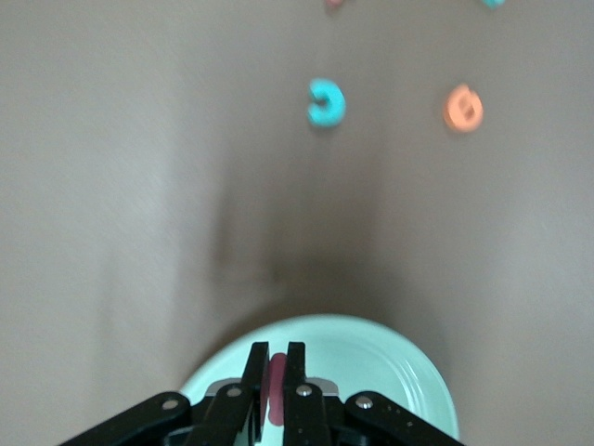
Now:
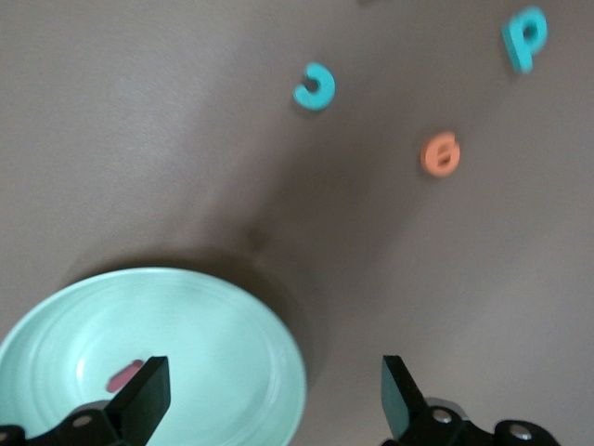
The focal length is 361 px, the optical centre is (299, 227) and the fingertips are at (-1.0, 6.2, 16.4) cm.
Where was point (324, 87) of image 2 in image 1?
[333, 99]
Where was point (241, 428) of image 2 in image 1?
out of view
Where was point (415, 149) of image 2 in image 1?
[437, 115]
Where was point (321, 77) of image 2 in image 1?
[327, 91]
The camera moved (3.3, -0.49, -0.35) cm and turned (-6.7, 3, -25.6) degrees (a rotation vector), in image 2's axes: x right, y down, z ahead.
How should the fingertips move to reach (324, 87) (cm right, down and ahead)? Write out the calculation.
Match in image 1: (333, 99)
Lens distortion: small
With the camera's turn undone = (333, 99) rotated by (6.7, -3, 25.6) degrees = (379, 77)
Parallax in x = 379 − 324 = 55 px
Pixels from centre = 379 − 299 = 80 px
Depth = (focal length × move right − pixels from centre × move ahead) / parallax = (361 × 3.3 − 80 × (-0.35)) / 55 = (1191.3 − (-28)) / 55 = 1219.3 / 55 = 22.2 cm
Right of the camera = (x − centre x) × depth / focal length = (324 − 299) × 22.2 / 361 = 1.5 cm
Down from the camera = (y − centre y) × depth / focal length = (87 − 227) × 22.2 / 361 = -8.6 cm
From the fingertips = (right, down, depth) − fingertips = (1.5, -8.6, 22.2) − (-1.0, 6.2, 16.4) = (2.5, -14.8, 5.8) cm
Between the fingers? no
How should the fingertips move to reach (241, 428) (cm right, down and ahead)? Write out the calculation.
Match in image 1: out of view, so can't triangulate
Depth ≈ 27.6 cm
Right of the camera ≈ -4.5 cm
Down from the camera ≈ 15.6 cm
From the fingertips = (right, down, depth) − fingertips = (-4.5, 15.6, 27.6) − (-1.0, 6.2, 16.4) = (-3.5, 9.4, 11.2) cm
Between the fingers? no
